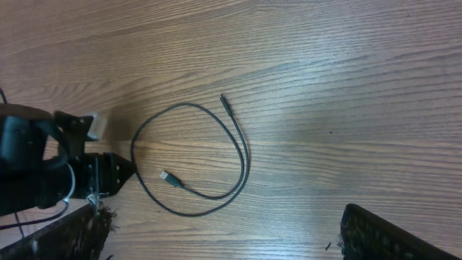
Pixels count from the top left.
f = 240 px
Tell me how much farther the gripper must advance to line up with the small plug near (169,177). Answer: Estimated 11.1 inches.
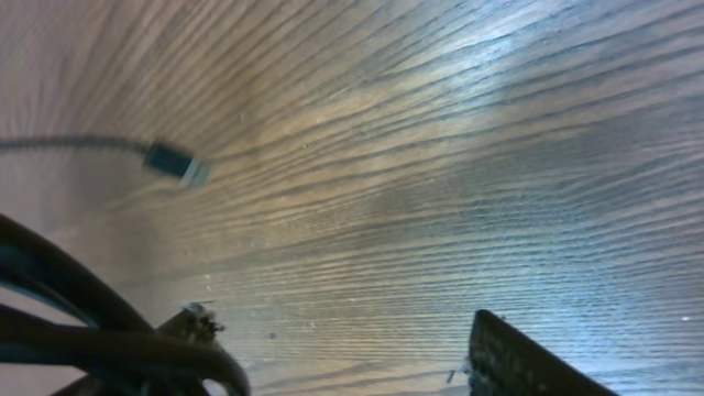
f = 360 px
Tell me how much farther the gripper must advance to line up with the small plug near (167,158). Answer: Estimated 6.9 inches.
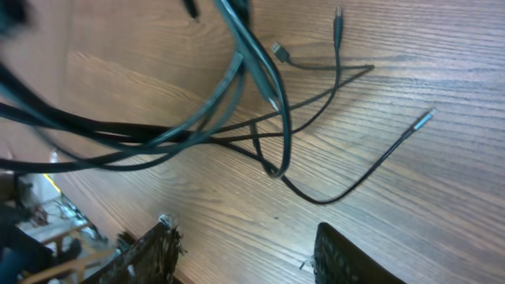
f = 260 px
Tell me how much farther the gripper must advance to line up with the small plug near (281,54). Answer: Estimated 12.6 inches.
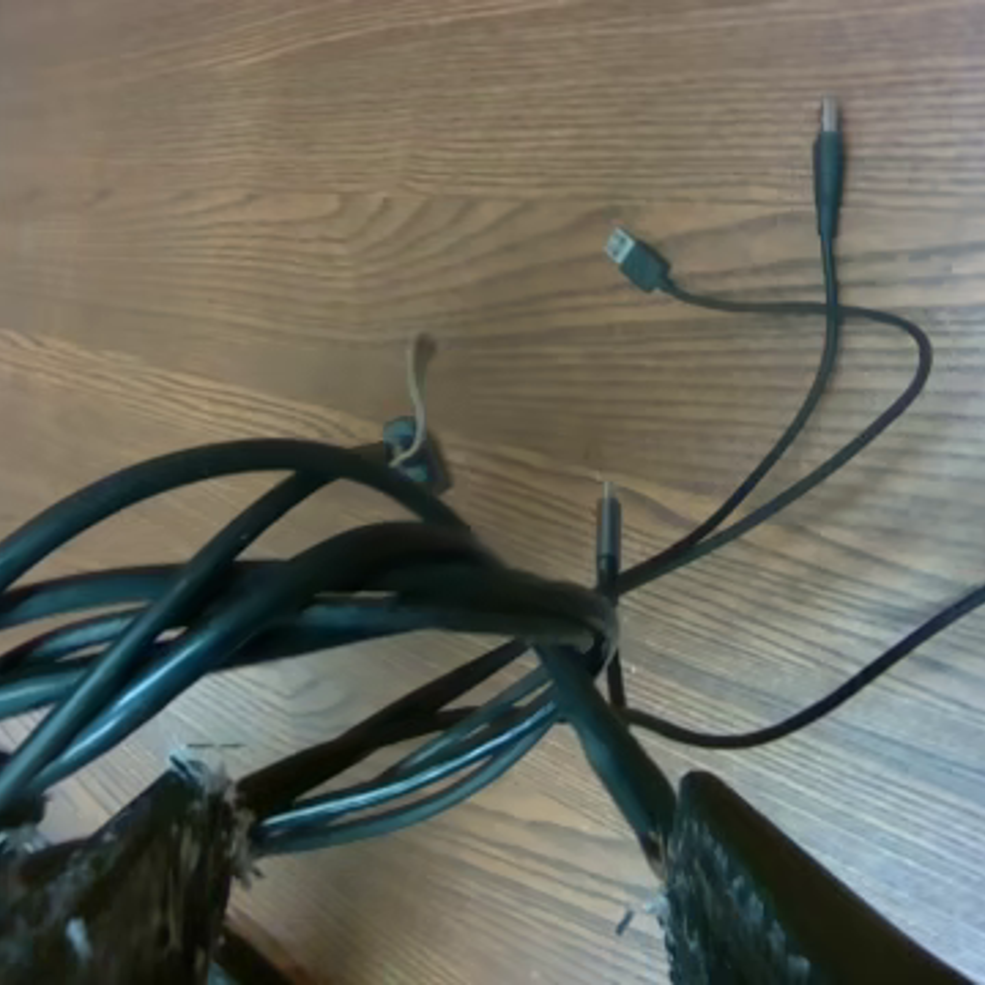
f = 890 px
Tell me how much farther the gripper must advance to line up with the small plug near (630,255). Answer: Estimated 13.0 inches.
